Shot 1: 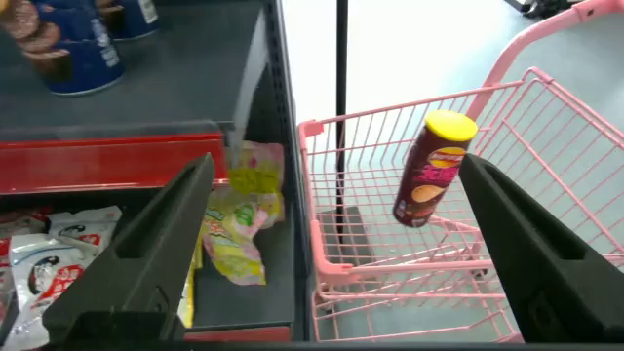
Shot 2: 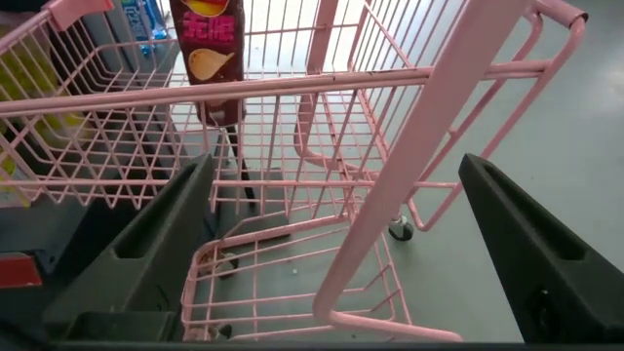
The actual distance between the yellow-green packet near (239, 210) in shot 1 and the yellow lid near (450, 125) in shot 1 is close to 12.9 inches.
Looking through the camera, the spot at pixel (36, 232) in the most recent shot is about 14.9 inches away.
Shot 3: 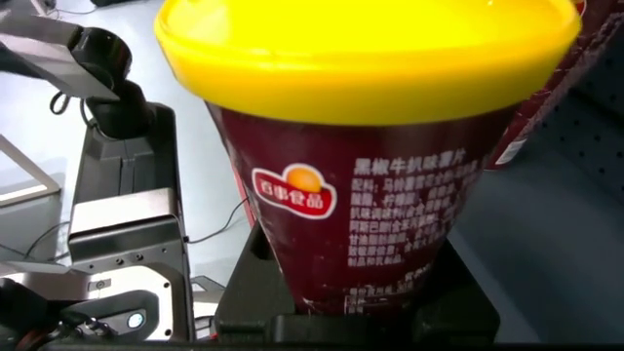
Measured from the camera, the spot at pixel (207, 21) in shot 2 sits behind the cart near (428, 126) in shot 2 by 3.8 inches.
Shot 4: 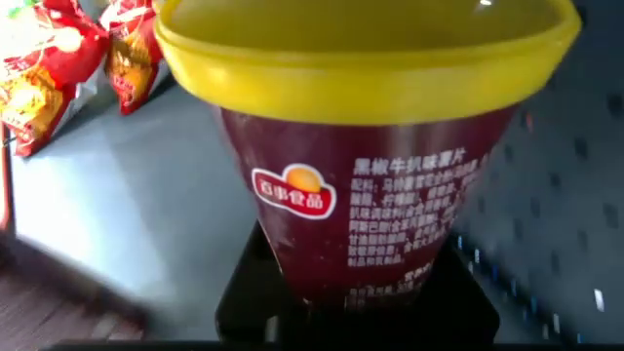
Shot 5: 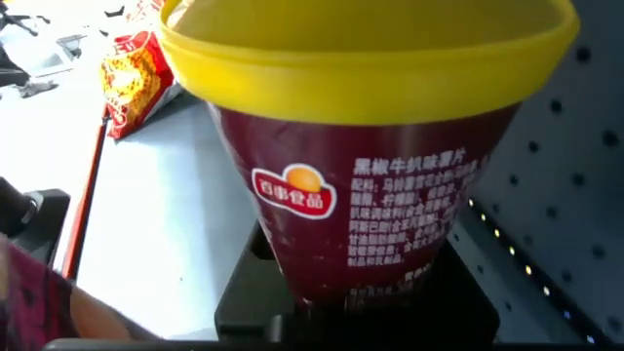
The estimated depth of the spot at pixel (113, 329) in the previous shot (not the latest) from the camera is 9.5 inches.
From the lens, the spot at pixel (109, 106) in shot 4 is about 17.5 inches away.
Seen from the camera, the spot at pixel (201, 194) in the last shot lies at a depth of 11.6 inches.
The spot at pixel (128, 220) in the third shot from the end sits 17.7 inches from the camera.
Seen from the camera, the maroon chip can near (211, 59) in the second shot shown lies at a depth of 13.3 inches.
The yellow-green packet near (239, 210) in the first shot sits 19.5 inches from the camera.
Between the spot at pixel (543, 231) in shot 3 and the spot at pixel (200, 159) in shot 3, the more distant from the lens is the spot at pixel (200, 159) in shot 3.
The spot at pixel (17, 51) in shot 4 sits 15.4 inches from the camera.
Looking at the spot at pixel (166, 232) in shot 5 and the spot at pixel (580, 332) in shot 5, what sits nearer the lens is the spot at pixel (580, 332) in shot 5.
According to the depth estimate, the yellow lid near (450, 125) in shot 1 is 16.9 inches from the camera.
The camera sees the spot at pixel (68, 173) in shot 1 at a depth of 8.8 inches.
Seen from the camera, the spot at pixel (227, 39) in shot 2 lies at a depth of 12.8 inches.
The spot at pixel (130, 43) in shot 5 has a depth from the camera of 14.9 inches.
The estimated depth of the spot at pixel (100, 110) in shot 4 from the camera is 17.5 inches.
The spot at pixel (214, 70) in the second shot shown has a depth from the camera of 13.5 inches.
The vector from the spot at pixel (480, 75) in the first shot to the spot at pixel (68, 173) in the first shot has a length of 88.5 inches.
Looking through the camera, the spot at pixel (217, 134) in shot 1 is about 8.7 inches away.
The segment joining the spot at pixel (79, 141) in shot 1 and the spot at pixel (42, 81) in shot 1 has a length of 3.4 inches.
